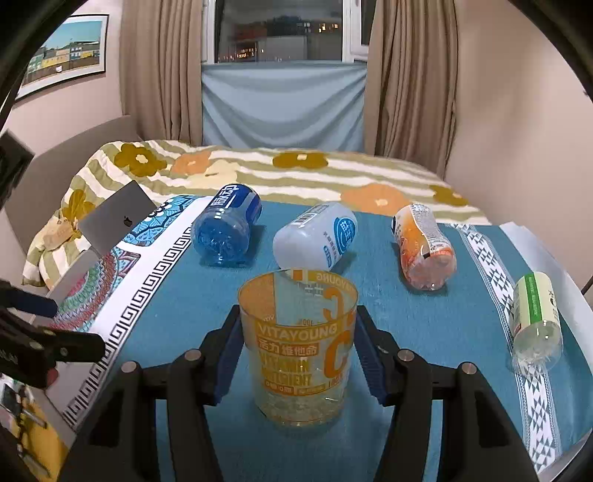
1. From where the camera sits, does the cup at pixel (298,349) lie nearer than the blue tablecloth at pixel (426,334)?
Yes
